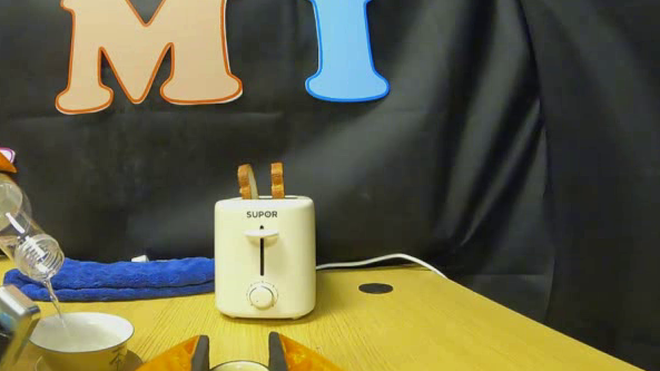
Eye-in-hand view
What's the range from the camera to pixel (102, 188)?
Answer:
61.5 centimeters
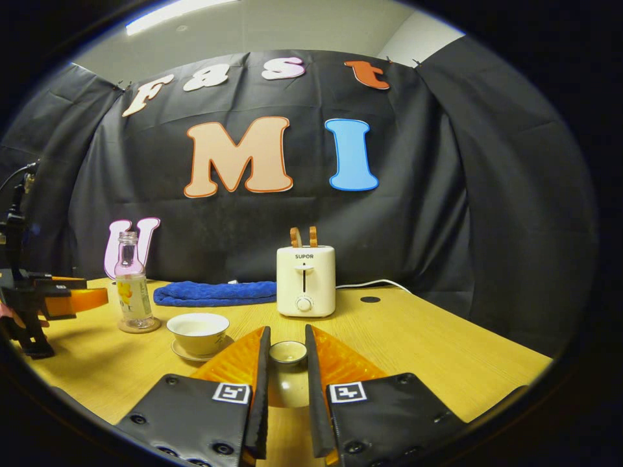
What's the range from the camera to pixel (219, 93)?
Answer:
65.3 centimeters
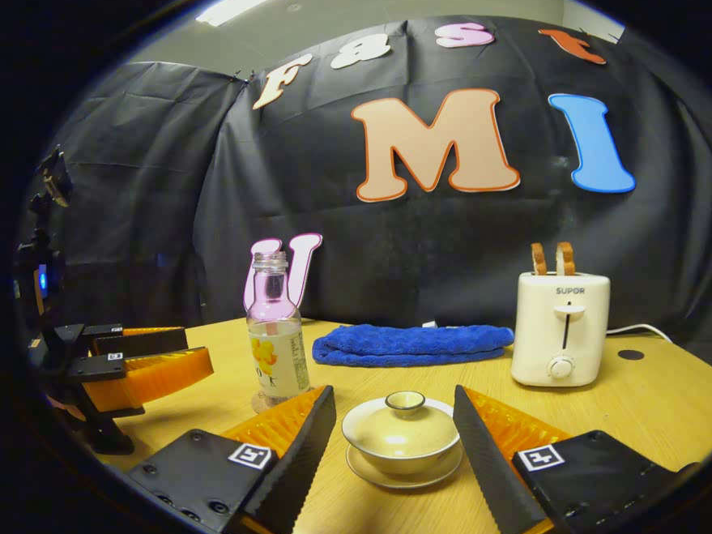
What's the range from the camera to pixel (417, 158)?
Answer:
55.9 centimeters
